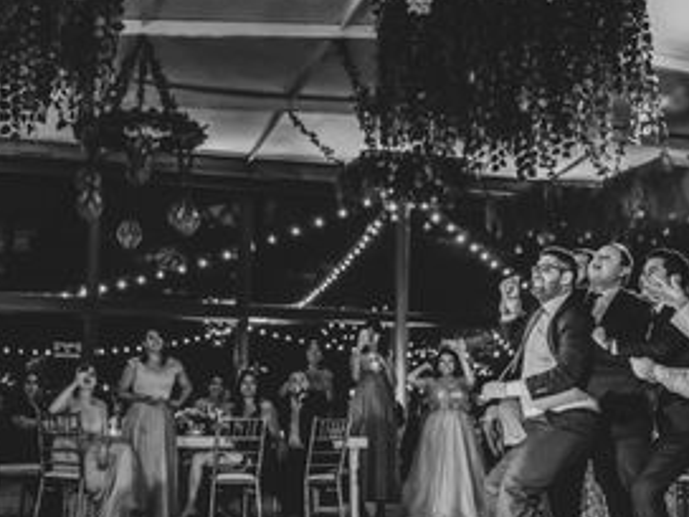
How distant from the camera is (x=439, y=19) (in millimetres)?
7401

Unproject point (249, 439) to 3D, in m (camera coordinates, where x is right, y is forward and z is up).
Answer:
(-0.76, 8.34, -1.45)

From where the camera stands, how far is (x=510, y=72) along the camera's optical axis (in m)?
7.49

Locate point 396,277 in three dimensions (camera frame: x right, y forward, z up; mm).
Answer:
(704, 14294, -258)

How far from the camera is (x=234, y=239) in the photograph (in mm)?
14338

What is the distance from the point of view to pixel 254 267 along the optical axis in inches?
568

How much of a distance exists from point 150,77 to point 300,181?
4.04 meters

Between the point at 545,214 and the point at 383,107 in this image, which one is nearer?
the point at 383,107

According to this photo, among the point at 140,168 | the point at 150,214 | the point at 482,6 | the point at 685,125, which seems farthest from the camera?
the point at 150,214

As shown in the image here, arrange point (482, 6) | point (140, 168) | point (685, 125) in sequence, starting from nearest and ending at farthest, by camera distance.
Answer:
point (482, 6) < point (140, 168) < point (685, 125)

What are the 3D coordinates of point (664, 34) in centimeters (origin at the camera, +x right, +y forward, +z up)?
(289, 946, 203)

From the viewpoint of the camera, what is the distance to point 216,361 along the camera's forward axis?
15.0 m

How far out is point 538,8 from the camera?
7336 millimetres

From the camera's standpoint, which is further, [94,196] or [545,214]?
[545,214]

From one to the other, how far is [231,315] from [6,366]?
10.8 feet

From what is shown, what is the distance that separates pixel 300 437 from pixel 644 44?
4.70 m

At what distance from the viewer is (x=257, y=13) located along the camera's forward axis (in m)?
9.07

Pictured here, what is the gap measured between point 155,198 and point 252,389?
4.58m

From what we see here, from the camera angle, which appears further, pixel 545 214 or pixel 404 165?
pixel 545 214

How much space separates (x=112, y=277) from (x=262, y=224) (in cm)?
221

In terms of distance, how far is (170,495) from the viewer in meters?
8.06

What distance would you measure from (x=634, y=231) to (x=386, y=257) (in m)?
3.60

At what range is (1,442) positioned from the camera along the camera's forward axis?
28.8ft
